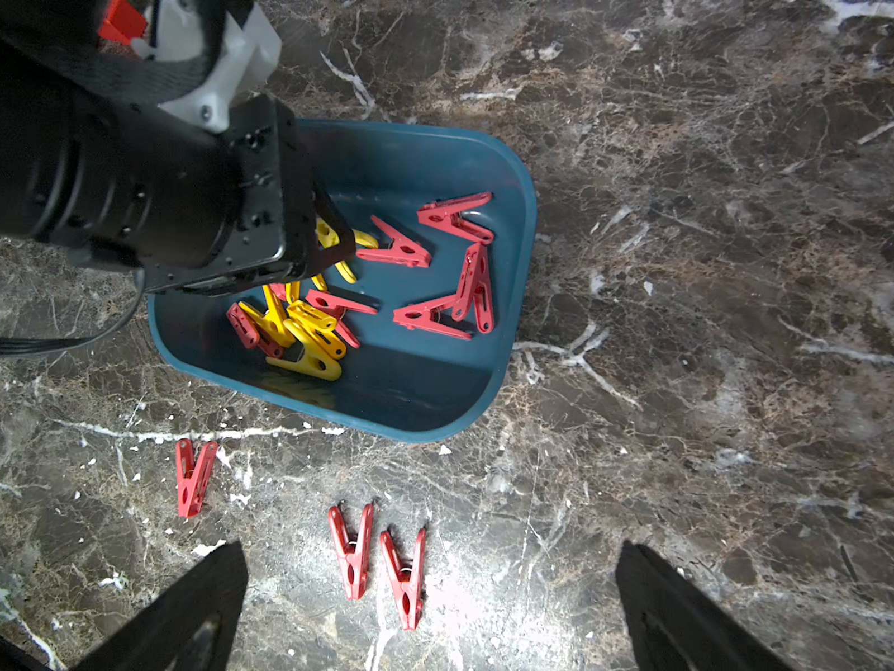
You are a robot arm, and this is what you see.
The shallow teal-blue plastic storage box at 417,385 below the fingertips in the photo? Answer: No.
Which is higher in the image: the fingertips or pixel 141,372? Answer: Pixel 141,372.
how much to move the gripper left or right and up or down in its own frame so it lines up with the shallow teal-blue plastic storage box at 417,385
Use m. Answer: 0.009 m to the left, 0.054 m down.
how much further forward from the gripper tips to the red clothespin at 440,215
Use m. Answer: 0.210 m.
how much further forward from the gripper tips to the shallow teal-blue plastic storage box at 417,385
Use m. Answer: 0.162 m.
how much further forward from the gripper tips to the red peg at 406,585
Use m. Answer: 0.088 m.
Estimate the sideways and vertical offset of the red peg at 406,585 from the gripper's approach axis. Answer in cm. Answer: 1.5 cm to the left, 14.8 cm down.
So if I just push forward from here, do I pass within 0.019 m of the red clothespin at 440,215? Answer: No.
